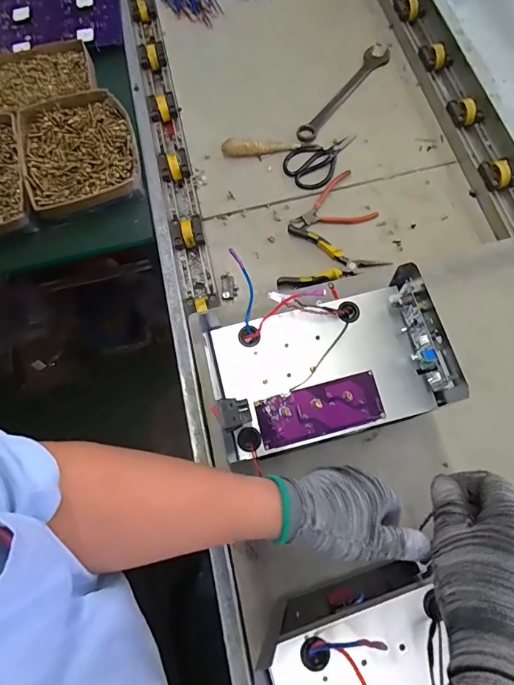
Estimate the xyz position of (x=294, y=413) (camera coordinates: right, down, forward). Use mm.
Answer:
(41, 76, 473)

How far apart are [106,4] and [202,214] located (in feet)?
1.74

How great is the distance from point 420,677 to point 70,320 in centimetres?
123.0

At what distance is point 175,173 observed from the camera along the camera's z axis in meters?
0.75

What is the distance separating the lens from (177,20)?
37.30 inches

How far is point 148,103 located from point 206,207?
233 mm

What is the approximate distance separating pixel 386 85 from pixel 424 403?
72.0 cm

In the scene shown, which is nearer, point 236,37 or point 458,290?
point 458,290

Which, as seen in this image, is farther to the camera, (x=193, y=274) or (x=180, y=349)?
(x=193, y=274)

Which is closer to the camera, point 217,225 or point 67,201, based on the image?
point 67,201

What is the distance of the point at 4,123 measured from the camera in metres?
0.70

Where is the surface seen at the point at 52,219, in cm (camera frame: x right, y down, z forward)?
(-32.6, -19.7, 66.8)

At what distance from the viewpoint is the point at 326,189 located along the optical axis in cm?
77.9

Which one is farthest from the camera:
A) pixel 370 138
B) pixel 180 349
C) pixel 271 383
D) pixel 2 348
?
pixel 2 348

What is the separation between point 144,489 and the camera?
367 millimetres

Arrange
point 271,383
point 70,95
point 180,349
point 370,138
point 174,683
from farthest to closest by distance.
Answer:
point 174,683 > point 370,138 > point 70,95 > point 180,349 > point 271,383

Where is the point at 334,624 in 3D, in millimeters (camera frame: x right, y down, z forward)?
(71, 253, 408)

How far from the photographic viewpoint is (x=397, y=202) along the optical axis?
2.518ft

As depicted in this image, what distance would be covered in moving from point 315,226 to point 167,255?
0.28 meters

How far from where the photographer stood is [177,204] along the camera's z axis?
0.75 meters

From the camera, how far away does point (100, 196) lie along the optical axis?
64.8 cm

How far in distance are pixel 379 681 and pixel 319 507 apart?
0.16 meters

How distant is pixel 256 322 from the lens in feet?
1.60
